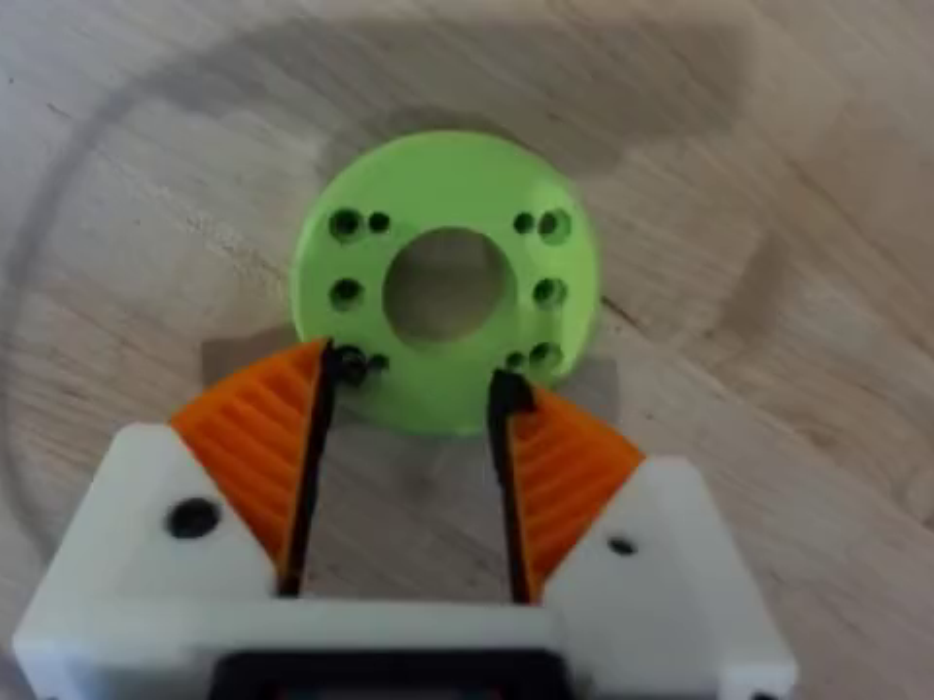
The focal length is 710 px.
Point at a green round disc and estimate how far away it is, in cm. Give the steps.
Location: (438, 181)
Endpoints: (341, 345), (572, 194)
Span in the image = sqrt((572 - 341)^2 + (345 - 194)^2) = 276 px
Physical span ≈ 7.7 cm
Depth = focal length * physical span / span in the image = 710 * 7.7 / 276 = 19.8 cm
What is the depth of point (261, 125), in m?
0.202
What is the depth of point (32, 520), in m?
0.228
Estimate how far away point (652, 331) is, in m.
0.228
